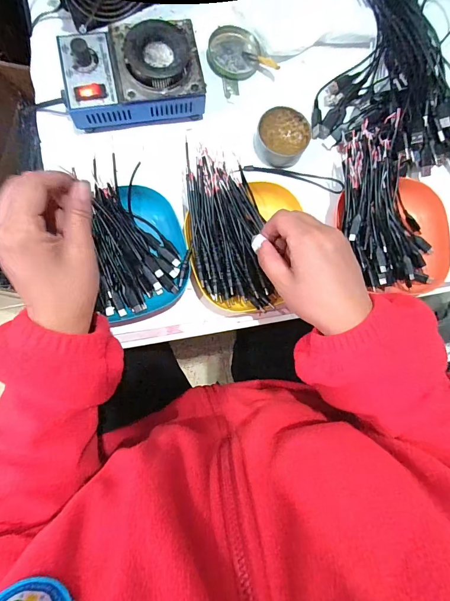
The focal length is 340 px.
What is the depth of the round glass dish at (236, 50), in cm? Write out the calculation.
Endpoints: (232, 25), (232, 81)
True size: about 7.0 cm
Size in pixels = 81 - 25 = 56 px
Distance = focal length * true size / size in pixels = 340 * 7.0 / 56 = 42.5 cm
